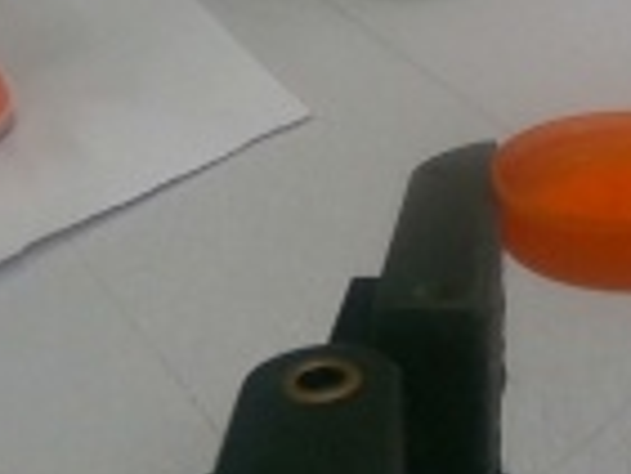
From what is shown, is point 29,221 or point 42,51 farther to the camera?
point 42,51

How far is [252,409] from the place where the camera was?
2.76 inches

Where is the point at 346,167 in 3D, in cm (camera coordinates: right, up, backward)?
(0.8, 1.6, -22.3)

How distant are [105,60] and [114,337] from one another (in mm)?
90

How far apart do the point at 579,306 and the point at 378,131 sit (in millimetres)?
69

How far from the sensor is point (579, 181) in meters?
0.11

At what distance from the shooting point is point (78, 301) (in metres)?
0.21

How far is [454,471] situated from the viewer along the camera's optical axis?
2.96 inches

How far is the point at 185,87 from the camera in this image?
250mm

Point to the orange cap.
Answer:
[628, 198]

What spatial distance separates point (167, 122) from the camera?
0.794ft

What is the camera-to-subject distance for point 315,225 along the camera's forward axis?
21.2cm

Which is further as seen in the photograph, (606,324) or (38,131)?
(38,131)

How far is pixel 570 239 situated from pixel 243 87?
16.9 centimetres

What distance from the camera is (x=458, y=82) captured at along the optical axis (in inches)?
9.41

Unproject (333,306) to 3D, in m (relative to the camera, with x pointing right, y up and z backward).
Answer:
(0.004, -0.013, -0.197)

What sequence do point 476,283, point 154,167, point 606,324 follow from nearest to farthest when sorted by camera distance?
1. point 476,283
2. point 606,324
3. point 154,167

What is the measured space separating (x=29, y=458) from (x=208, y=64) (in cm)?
11.1
